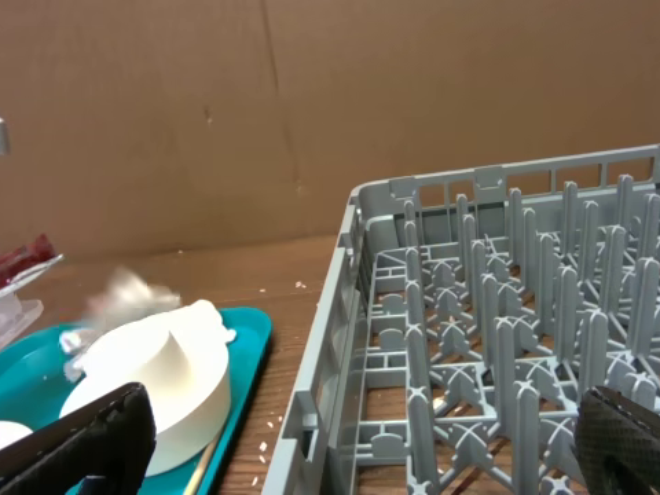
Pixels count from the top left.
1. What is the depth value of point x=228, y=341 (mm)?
Approximately 449 millimeters
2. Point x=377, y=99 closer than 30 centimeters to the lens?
No
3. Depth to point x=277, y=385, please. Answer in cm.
Approximately 38.4 centimeters
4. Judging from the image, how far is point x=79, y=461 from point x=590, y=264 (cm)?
Approximately 42.2 centimeters
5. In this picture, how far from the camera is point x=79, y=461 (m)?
Approximately 0.075 meters
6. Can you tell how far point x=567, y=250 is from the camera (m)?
Approximately 0.435 meters
